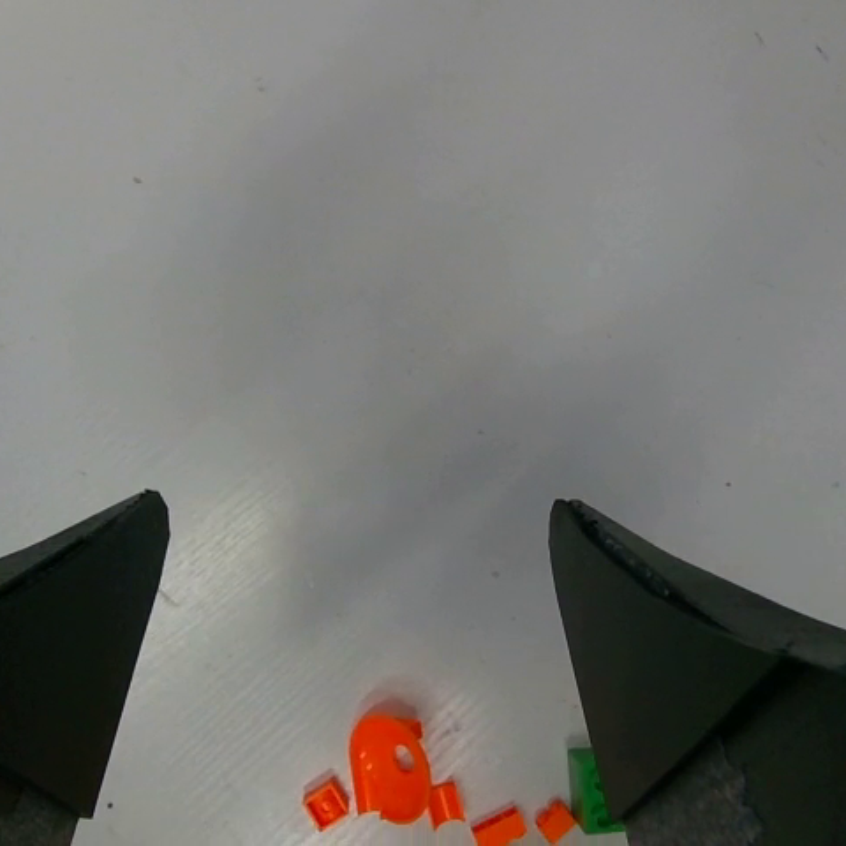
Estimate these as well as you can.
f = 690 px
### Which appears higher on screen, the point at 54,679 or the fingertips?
the fingertips

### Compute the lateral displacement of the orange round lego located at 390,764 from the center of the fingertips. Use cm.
right by 0.9 cm

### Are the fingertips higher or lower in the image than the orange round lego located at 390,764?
higher

